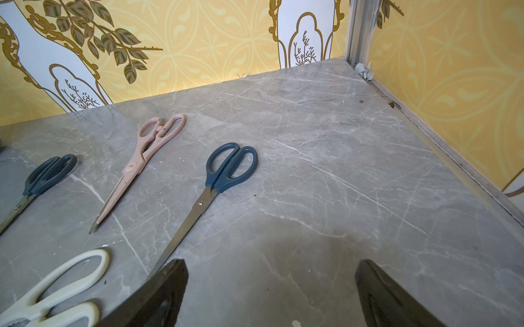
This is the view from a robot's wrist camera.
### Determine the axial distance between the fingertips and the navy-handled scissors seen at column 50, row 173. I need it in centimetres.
18.4 cm

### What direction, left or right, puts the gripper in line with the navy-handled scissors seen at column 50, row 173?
Left

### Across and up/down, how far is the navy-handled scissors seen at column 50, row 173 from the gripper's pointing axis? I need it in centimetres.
Left: 34.0 cm / down: 5.1 cm

